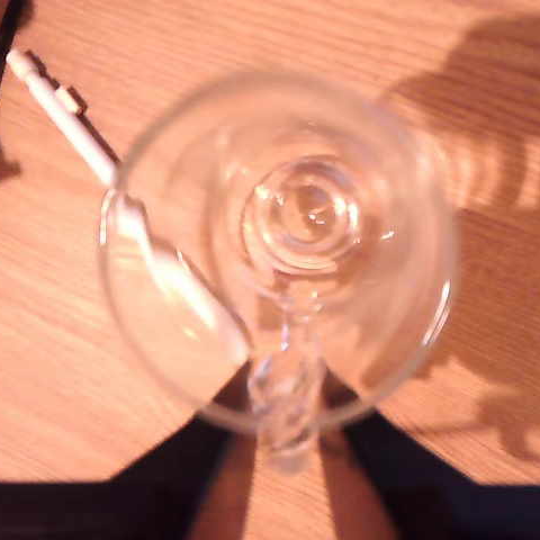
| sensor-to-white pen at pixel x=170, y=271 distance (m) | 0.208 |
